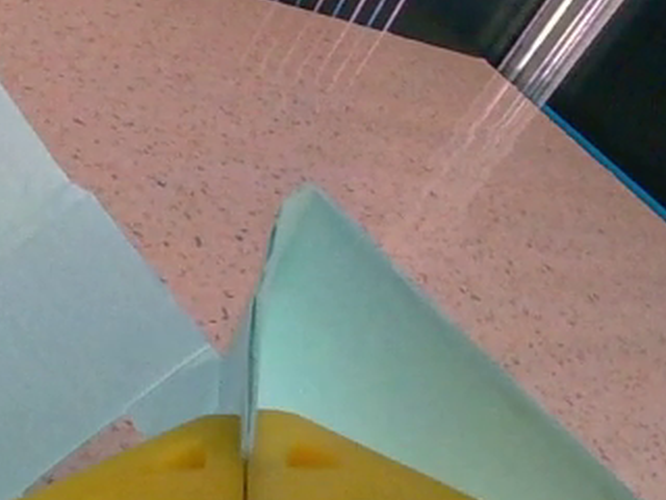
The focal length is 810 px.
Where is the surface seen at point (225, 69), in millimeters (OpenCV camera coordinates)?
(-57, -95, 417)

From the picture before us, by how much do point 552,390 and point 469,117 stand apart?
10.49 inches

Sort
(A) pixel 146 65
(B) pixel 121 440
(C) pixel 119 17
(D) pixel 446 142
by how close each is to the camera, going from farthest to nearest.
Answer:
(D) pixel 446 142
(C) pixel 119 17
(A) pixel 146 65
(B) pixel 121 440

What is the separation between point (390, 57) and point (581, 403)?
1.043 feet

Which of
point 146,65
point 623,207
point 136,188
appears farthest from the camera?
point 623,207

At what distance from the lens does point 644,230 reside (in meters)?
0.573

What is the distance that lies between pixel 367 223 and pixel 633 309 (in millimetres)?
170

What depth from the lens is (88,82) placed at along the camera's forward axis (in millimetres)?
334

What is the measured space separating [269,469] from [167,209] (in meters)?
0.226

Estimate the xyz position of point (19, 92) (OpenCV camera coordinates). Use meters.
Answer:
(-0.122, -0.061, 0.301)

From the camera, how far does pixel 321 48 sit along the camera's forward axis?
522 millimetres

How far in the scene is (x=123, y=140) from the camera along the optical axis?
12.39 inches

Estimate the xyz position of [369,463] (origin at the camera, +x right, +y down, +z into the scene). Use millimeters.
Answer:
(3, 20, 81)

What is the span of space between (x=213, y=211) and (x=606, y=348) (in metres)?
0.203

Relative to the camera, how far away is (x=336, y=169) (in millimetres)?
396

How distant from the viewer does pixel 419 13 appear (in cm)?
63.7

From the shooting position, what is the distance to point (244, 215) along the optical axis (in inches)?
12.62

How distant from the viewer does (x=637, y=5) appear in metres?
0.681

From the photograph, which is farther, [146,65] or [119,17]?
[119,17]

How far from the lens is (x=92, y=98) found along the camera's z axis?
0.325m

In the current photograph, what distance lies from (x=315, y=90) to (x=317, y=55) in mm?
56

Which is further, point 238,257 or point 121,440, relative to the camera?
point 238,257
